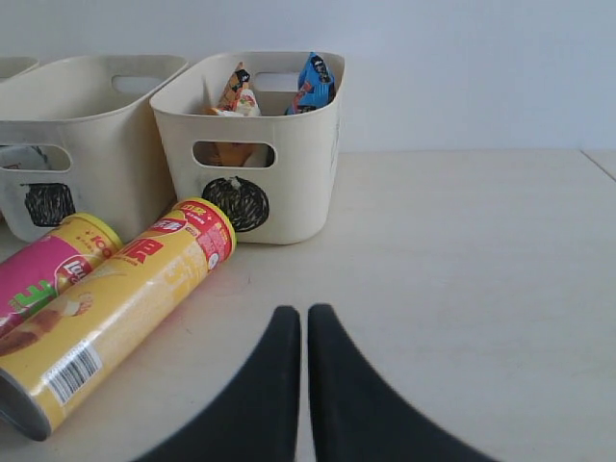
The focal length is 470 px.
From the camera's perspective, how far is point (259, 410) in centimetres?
7.2

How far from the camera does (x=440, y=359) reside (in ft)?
1.179

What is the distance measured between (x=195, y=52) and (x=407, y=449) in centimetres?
64.3

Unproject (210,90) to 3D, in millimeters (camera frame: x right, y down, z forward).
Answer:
(-121, -152, 595)

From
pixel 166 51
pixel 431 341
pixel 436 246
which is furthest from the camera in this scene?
pixel 166 51

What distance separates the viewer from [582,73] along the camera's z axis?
2.035 ft

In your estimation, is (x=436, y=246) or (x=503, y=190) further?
(x=503, y=190)

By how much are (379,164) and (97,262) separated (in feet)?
1.321

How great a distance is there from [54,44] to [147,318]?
47.3 cm

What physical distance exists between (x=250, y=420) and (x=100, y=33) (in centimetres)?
67.1

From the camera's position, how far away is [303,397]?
0.104 meters

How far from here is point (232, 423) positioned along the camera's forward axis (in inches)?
2.69

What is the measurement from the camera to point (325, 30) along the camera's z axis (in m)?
0.609

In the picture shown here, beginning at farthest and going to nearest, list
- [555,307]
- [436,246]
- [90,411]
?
[436,246]
[555,307]
[90,411]

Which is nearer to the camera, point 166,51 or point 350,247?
point 350,247

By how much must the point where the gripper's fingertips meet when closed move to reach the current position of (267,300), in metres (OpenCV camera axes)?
(-0.035, 0.047, 0.301)

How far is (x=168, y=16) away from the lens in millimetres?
611

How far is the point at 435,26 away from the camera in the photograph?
1.964 feet

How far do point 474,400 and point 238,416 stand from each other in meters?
0.303

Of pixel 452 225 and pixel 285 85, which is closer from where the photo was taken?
pixel 452 225

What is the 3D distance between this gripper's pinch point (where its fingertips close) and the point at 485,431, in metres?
0.246

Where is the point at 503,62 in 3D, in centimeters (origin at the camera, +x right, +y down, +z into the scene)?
(25.4, -19.4, 61.8)

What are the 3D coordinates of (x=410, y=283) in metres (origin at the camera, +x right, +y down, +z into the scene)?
(0.095, 0.065, 0.436)

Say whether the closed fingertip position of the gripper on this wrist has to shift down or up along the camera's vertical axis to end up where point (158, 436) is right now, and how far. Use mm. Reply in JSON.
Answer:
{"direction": "down", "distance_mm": 114}

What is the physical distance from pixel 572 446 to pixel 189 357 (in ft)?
0.878

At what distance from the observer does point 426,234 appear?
506 millimetres

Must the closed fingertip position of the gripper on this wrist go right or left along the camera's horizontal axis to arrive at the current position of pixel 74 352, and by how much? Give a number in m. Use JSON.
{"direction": "left", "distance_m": 0.143}
